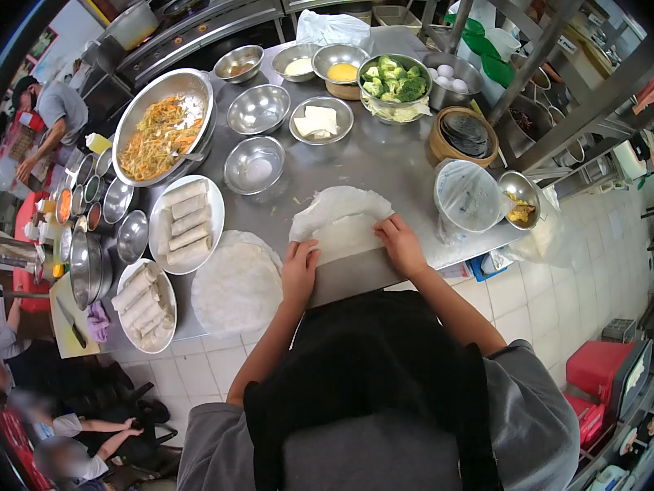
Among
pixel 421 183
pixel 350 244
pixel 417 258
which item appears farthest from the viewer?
pixel 421 183

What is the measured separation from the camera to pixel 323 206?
0.56m

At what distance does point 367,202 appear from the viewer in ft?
1.80

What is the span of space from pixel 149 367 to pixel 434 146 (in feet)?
7.08

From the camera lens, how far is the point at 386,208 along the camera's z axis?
544 millimetres

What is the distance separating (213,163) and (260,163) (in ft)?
0.53

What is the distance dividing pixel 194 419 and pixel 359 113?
0.77 metres

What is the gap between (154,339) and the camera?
50.8 cm

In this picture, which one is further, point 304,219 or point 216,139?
point 216,139

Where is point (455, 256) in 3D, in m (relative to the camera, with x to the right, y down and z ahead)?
(0.299, 0.023, 0.532)

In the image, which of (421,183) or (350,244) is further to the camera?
(421,183)

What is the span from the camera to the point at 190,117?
0.57 m

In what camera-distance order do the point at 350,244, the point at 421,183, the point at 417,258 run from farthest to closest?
the point at 421,183 > the point at 350,244 > the point at 417,258

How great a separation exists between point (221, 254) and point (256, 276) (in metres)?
0.11

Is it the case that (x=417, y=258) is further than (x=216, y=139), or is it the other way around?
(x=216, y=139)

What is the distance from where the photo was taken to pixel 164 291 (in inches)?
21.86

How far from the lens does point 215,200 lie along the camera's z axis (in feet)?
1.84

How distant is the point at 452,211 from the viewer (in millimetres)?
485

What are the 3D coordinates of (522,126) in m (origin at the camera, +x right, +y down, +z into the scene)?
(0.570, -0.357, 0.508)

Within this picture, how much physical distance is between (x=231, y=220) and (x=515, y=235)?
0.75m

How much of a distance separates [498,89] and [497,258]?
555mm

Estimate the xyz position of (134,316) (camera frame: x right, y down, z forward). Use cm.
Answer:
(-50.1, 17.7, 49.3)

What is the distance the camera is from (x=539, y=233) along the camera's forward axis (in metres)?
0.59
